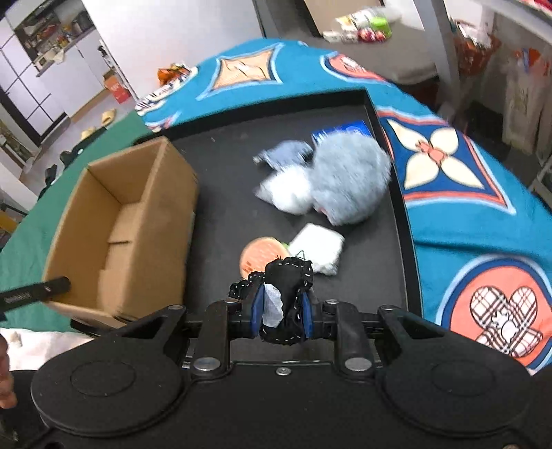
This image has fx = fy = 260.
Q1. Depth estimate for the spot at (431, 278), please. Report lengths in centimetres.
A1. 22.2 centimetres.

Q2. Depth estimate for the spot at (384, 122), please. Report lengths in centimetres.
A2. 30.9 centimetres.

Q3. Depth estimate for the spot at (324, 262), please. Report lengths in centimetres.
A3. 22.2 centimetres.

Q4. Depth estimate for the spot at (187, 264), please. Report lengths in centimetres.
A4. 28.0 centimetres.

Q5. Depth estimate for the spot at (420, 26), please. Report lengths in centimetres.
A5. 55.5 centimetres.

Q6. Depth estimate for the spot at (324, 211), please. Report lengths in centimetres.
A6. 22.7 centimetres.

